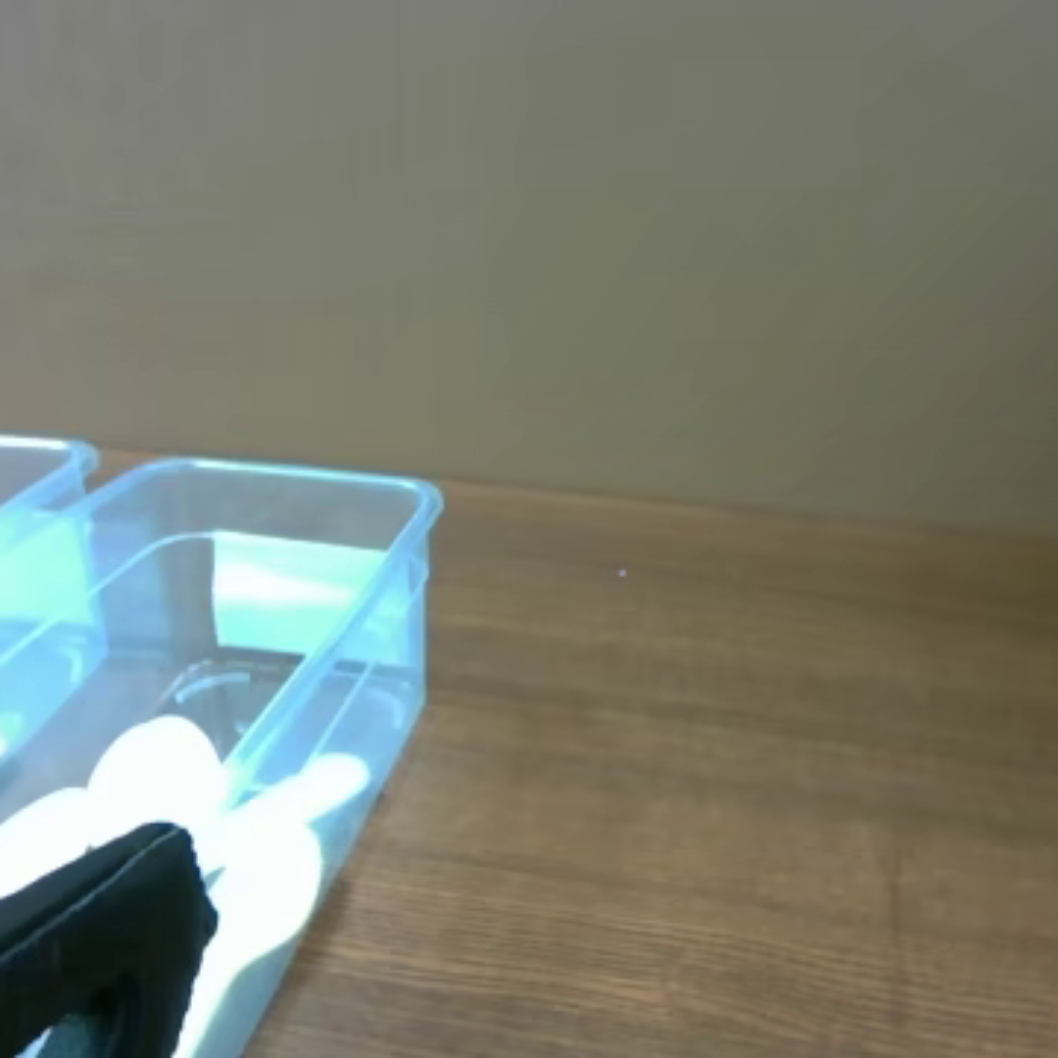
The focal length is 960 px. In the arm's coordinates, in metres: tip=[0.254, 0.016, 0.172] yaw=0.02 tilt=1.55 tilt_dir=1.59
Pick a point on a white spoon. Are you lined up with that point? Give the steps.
White spoon: pixel (265, 891)
Spot straight below the gripper: below the picture
Error right in the picture ≈ -0.117 m
Error up in the picture ≈ 0.152 m
Picture right, in the arm's axes = (cos(yaw), sin(yaw)) = (cos(0.02), sin(0.02)) = (1.000, 0.020)
Picture up, in the arm's axes = (-sin(yaw), cos(yaw)) = (-0.020, 1.000)
Move = error right × picture right + error up × picture up = -0.117 × (1.000, 0.020) + 0.152 × (-0.020, 1.000) = (-0.120, 0.150) m
Goal = tip + move = (0.254, 0.016) + (-0.120, 0.150) = (0.134, 0.166) m
Length of the move = √((-0.120)² + 0.150²) = 0.192 m
Lined up (within 0.02 m)? 0.192 ≥ 0.02, so no
